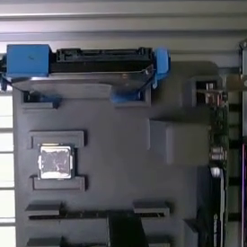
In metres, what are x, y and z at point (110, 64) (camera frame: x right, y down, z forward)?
(-0.008, -0.037, 0.223)

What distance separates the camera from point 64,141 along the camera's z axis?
0.359 m

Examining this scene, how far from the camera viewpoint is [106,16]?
37.6 centimetres

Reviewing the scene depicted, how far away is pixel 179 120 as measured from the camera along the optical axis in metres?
0.378

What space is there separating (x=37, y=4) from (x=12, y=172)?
0.180 meters

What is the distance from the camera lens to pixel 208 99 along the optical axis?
32.6 centimetres

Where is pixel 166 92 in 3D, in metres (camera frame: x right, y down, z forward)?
(0.045, -0.032, 0.376)

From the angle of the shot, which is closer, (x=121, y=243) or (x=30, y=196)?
(x=121, y=243)

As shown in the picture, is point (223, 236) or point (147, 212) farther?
point (147, 212)

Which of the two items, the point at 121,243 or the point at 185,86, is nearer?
the point at 121,243

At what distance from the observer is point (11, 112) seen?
0.369 m

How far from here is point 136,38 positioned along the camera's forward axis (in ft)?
1.244

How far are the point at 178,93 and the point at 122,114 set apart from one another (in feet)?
0.205

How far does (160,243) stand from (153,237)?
17 mm

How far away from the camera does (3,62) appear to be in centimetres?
22.1

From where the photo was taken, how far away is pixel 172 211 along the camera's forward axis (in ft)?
1.243

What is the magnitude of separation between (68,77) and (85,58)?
1.6 cm
